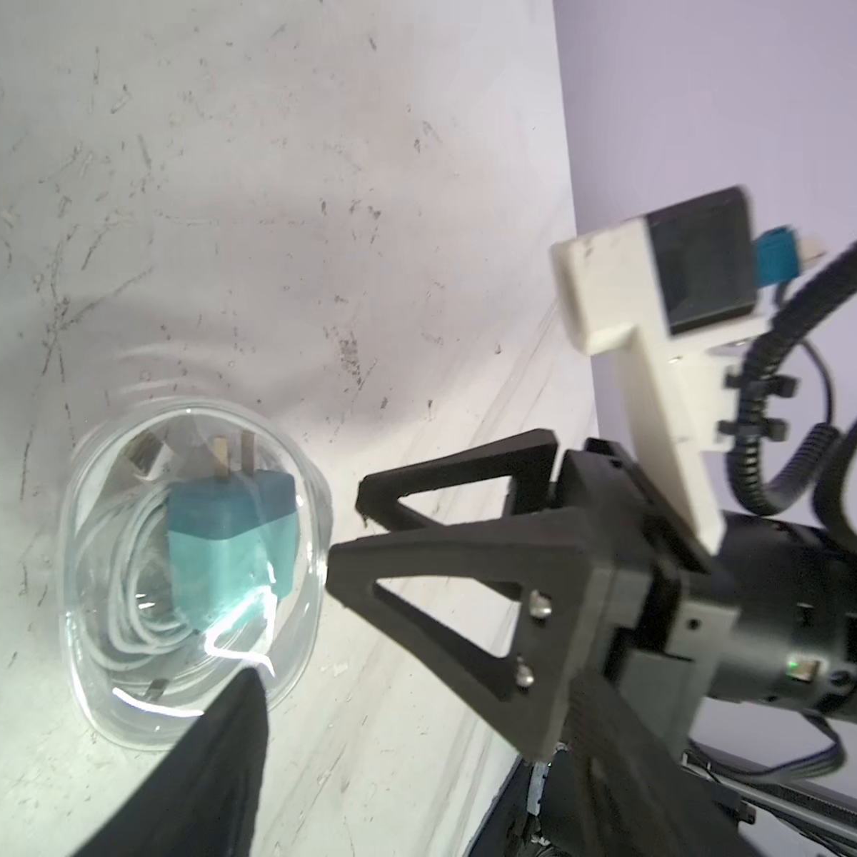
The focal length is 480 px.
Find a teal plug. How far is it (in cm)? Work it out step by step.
Position in the image: (230, 513)
Edges: (168, 536), (298, 527)
Span in the image = sqrt((298 - 168)^2 + (536 - 527)^2) = 130 px
Physical span ≈ 4.5 cm
Depth = focal length * physical span / span in the image = 480 * 4.5 / 130 = 16.6 cm
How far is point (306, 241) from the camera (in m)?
0.23
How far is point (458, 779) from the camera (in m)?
0.33
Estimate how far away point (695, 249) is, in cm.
12.2
